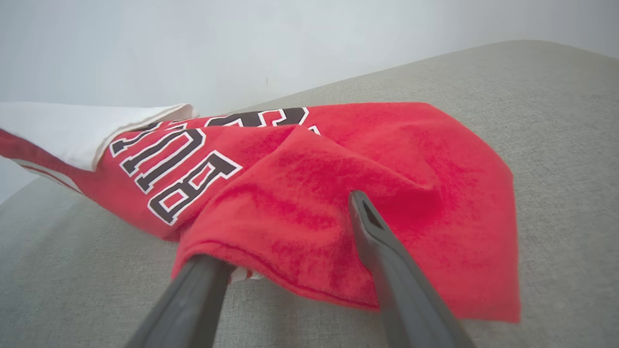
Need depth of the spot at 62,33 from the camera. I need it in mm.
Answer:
475 mm
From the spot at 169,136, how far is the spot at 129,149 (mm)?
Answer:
33 mm
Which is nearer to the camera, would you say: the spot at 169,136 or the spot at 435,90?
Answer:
the spot at 169,136
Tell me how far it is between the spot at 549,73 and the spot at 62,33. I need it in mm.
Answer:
865 mm
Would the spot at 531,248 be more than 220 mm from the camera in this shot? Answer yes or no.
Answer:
no
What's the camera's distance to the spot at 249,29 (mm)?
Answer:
486 mm
